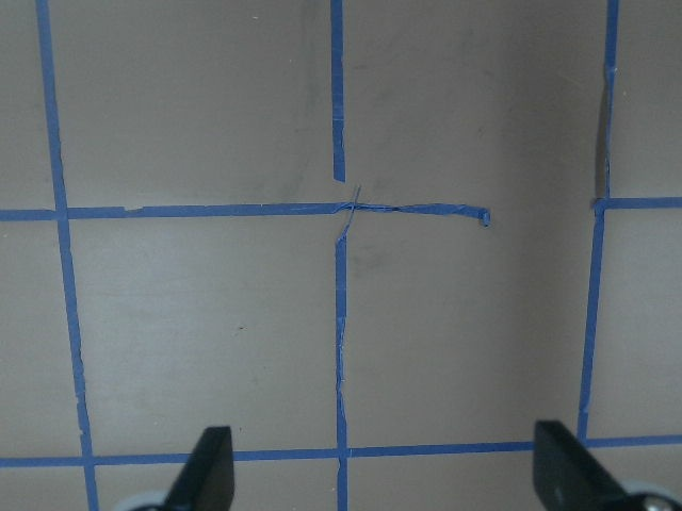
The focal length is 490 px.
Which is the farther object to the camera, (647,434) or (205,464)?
(647,434)

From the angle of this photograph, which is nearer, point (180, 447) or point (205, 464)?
point (205, 464)

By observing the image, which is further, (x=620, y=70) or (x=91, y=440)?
(x=91, y=440)

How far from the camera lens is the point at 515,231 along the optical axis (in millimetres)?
451

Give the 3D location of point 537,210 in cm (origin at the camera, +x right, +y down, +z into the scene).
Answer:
(17.3, -3.8, 44.8)

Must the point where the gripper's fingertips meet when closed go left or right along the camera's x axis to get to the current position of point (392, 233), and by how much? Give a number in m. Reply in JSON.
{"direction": "right", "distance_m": 0.030}

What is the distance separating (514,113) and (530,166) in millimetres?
49

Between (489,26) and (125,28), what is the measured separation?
30.4cm

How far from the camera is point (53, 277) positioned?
1.443 ft

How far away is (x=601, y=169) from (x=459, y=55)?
16.4 centimetres

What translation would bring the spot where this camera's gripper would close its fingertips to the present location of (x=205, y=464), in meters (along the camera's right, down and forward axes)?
(-0.046, -0.008, -0.039)

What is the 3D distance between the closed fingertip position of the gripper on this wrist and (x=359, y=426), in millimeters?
337

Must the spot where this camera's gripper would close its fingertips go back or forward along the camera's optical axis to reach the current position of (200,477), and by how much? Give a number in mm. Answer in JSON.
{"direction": "back", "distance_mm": 44}

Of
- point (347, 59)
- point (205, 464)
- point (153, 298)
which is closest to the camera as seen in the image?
point (205, 464)

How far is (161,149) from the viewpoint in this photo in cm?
42.5

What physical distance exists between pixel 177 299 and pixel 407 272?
0.695ft

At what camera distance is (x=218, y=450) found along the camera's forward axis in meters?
0.129

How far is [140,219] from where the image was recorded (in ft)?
1.426

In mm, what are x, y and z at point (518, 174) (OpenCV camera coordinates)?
(153, -70, 441)

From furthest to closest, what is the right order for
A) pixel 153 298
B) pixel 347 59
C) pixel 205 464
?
pixel 153 298 > pixel 347 59 > pixel 205 464

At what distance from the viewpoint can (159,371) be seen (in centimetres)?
46.1

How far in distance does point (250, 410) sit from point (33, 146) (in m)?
0.304

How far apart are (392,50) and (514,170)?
0.150m

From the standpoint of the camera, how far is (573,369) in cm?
47.7

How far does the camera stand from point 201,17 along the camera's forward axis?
40.7cm

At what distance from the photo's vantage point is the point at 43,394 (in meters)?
0.460

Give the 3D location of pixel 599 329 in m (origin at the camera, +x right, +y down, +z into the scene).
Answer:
(0.241, 0.074, 0.471)
